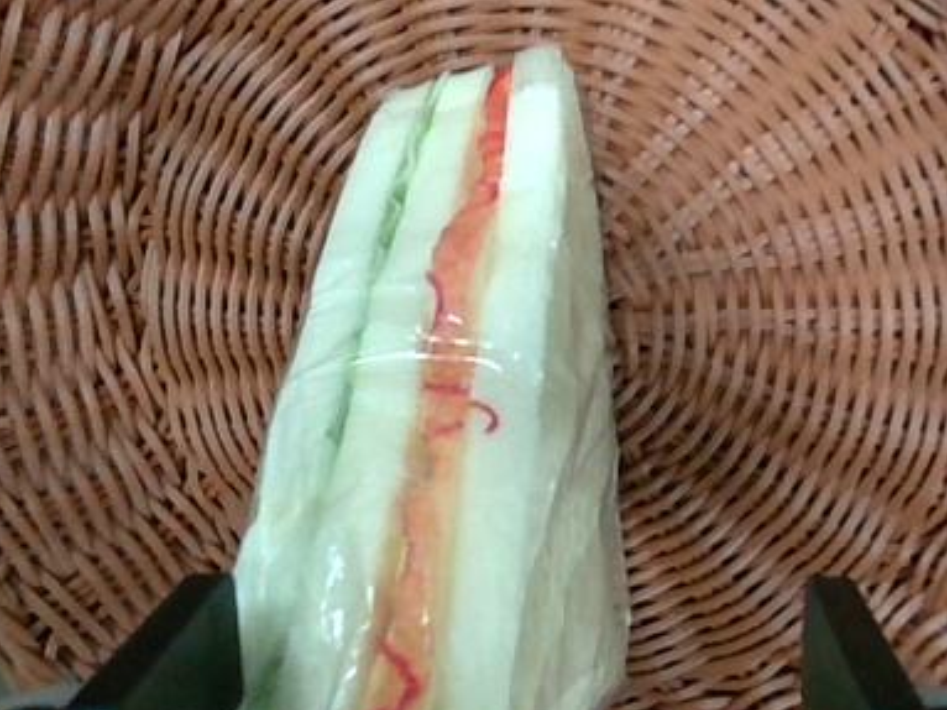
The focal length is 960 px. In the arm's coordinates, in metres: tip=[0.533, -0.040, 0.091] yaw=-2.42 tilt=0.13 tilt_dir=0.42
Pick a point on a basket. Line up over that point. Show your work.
Basket: pixel (881, 11)
Where the gripper would land: (529, 589)
Offset right in the picture: about 0.070 m
Offset up in the picture: about 0.105 m
Picture right, in the arm's axes = (cos(yaw), sin(yaw)) = (cos(-2.42), sin(-2.42)) = (-0.751, -0.661)
Picture up, in the arm's axes = (-sin(yaw), cos(yaw)) = (0.661, -0.751)
Move = offset right * picture right + offset up * picture up = 0.070 * (-0.751, -0.661) + 0.105 * (0.661, -0.751) = (0.017, -0.125) m
Target = tip + move = (0.533, -0.040) + (0.017, -0.125) = (0.550, -0.165) m
Distance to move = sqrt(0.017^2 + (-0.125)^2) = 0.126 m
Lined up before the move (within 0.02 m)? 0.126 >= 0.02, so no
